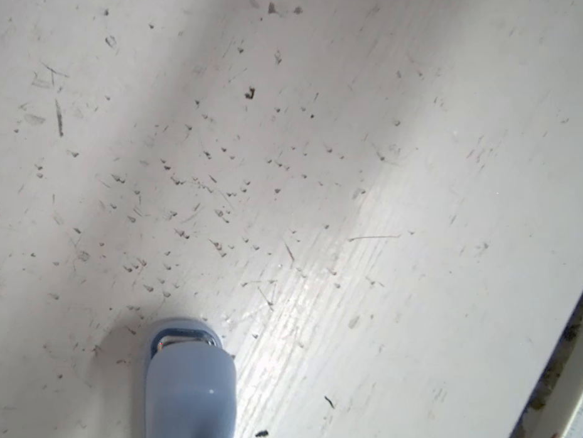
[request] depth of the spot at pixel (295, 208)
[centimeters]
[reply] Around 16.5 cm.
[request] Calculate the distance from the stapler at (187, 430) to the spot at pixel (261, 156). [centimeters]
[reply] About 9.2 cm, straight-line.
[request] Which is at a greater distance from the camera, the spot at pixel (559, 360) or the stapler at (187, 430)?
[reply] The spot at pixel (559, 360), it's more distant.
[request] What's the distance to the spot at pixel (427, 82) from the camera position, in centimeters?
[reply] Roughly 18.7 cm from the viewpoint.
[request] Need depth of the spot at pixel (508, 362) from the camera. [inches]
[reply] The camera is 7.7 in from the spot at pixel (508, 362).
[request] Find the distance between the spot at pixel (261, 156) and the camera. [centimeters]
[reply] 16.1 cm from the camera.
